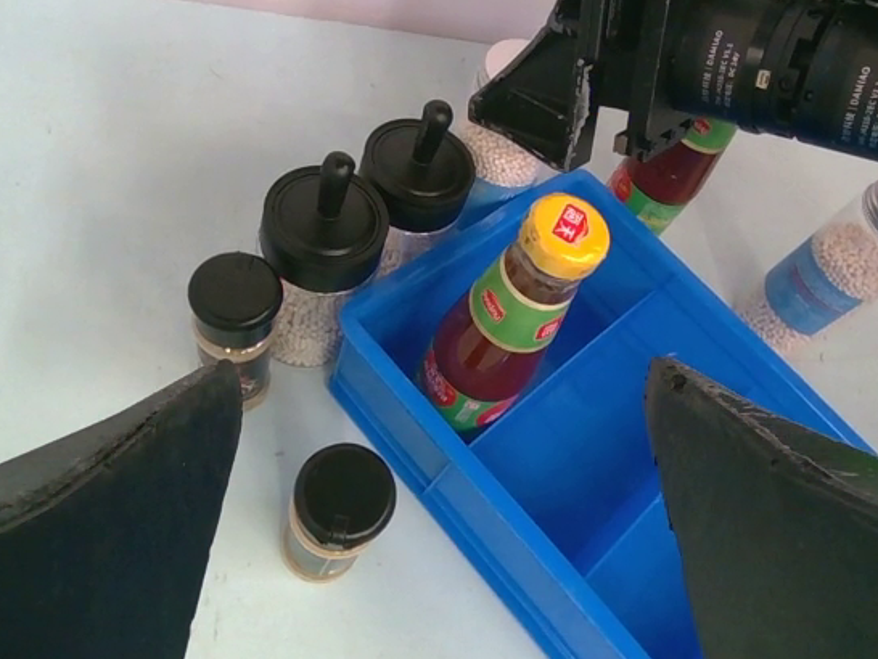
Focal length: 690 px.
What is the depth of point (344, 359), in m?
0.369
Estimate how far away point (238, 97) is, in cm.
50.4
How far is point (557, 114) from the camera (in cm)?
31.8
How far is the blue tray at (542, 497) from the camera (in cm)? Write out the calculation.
True size ≈ 20.7 cm
Edge pixels: (464, 551), (717, 297)
Size in the image = √((717 - 464)² + (551 - 297)²) = 359 px
Distance from the camera = focal length × true size / size in the image = 690 × 20.7 / 359 = 39.8 cm
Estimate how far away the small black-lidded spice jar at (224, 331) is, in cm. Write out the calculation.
True size ≈ 3.2 cm
Edge pixels: (195, 331), (270, 331)
Size in the image = 270 - 195 = 75 px
Distance from the camera = focal length × true size / size in the image = 690 × 3.2 / 75 = 29.4 cm
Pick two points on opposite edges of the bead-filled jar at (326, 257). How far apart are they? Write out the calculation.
True size ≈ 10.2 cm
Edge pixels: (316, 168), (337, 349)
Size in the image = √((337 - 316)² + (349 - 168)²) = 182 px
